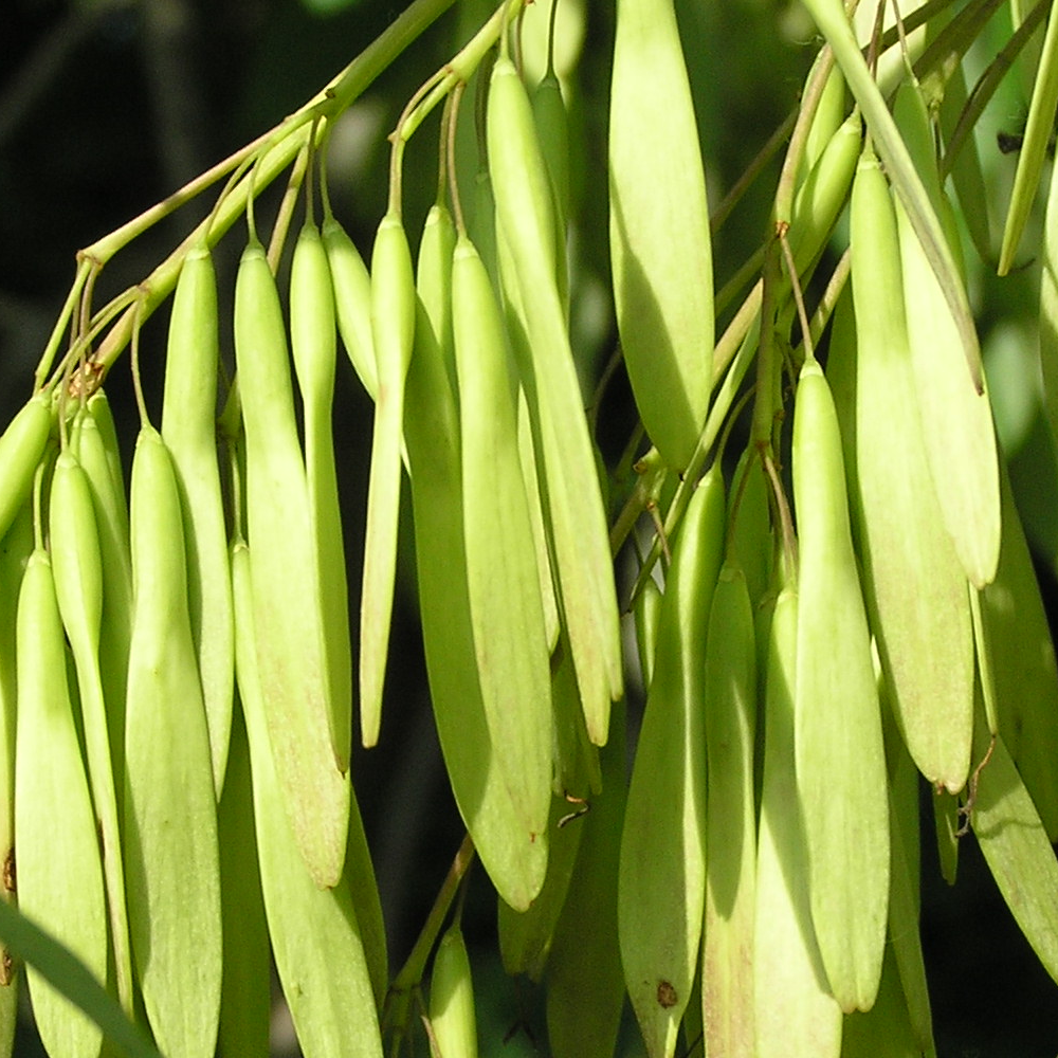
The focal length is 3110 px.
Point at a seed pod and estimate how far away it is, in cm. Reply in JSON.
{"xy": [452, 599], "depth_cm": 17.0}
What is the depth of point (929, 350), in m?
0.168
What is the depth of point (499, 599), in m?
0.167
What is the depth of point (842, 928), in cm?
16.5
